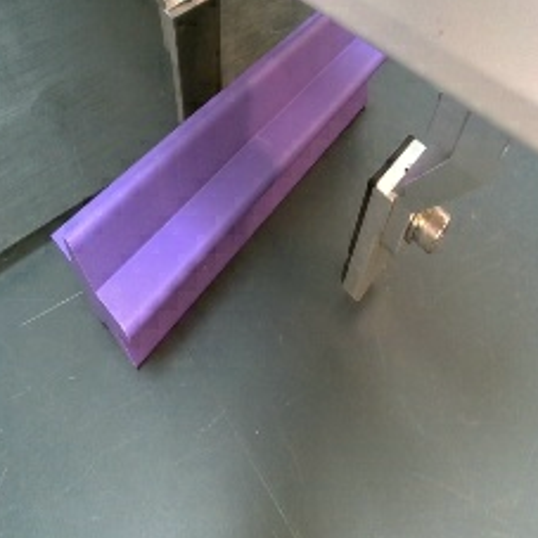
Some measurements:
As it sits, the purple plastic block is 4.2 cm tall.
